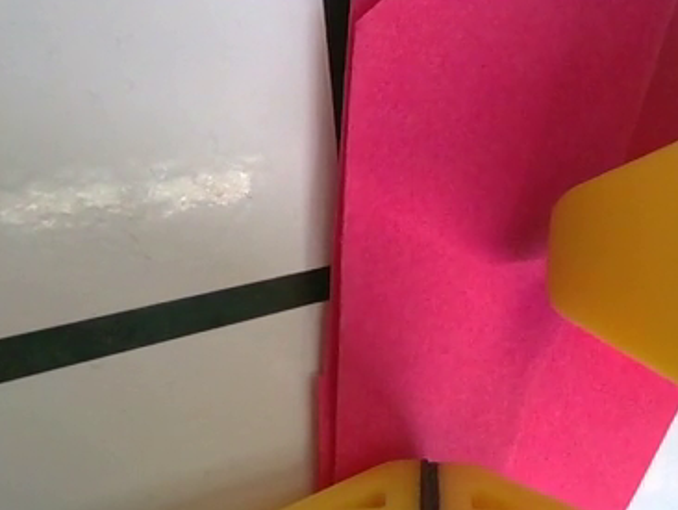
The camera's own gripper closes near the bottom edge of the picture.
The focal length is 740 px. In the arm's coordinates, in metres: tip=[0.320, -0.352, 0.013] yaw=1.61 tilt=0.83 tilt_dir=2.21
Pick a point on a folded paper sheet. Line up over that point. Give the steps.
Folded paper sheet: at (515, 101)
Spot straight below the gripper: (407, 489)
Error right in the picture ≈ 0.015 m
Error up in the picture ≈ 0.052 m
Picture right, in the arm's axes = (cos(yaw), sin(yaw)) = (cos(1.61), sin(1.61)) = (-0.039, 0.999)
Picture up, in the arm's axes = (-sin(yaw), cos(yaw)) = (-0.999, -0.039)
Move = error right · picture right + error up · picture up = 0.015 · (-0.039, 0.999) + 0.052 · (-0.999, -0.039) = (-0.053, 0.013) m
New position = tip + move = (0.320, -0.352) + (-0.053, 0.013) = (0.267, -0.339) m
Length of the move = √((-0.053)² + 0.013²) = 0.055 m
Lined up before moving (within 0.02 m)? 0.055 ≥ 0.02, so no
